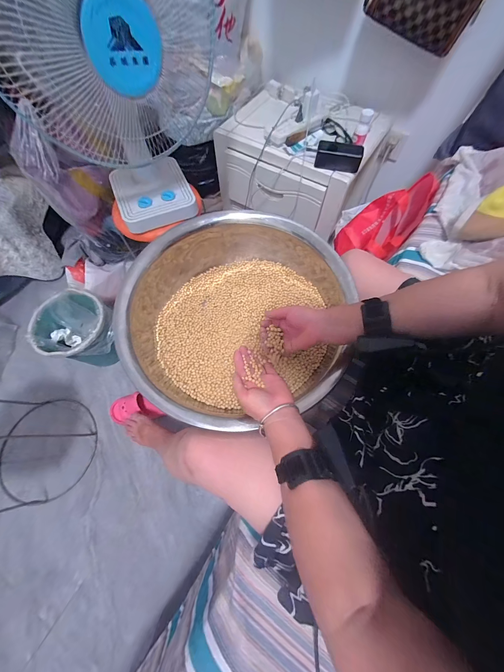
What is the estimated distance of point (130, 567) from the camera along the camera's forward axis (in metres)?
0.76

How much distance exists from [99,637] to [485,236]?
4.776 feet

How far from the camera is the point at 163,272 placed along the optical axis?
1.850 feet

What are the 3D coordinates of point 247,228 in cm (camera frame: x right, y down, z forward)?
(-1.1, -26.1, 58.0)

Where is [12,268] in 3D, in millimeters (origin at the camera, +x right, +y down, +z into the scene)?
(-1085, -307, 1082)

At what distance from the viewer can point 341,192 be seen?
739 mm

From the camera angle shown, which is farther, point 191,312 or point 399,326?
point 191,312

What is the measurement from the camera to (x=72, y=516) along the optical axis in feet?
2.74

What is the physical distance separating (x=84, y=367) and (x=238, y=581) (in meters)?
0.99

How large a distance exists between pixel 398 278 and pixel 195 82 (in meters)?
0.94

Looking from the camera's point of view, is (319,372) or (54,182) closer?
(319,372)

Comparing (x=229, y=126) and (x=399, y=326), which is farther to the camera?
(x=229, y=126)

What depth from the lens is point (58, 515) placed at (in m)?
0.83

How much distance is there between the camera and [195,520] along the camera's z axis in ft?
2.62

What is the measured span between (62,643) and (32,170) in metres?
1.42

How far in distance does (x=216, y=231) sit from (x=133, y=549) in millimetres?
1012

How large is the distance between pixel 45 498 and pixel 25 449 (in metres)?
0.22

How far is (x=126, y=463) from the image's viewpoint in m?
0.88

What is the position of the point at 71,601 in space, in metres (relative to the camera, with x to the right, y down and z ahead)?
(-0.550, 0.808, 0.729)

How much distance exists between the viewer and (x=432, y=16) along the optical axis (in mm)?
577

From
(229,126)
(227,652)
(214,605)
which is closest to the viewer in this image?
(227,652)

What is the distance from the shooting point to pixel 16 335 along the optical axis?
1.09 meters

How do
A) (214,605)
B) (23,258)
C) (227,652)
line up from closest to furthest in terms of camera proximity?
(227,652) → (214,605) → (23,258)
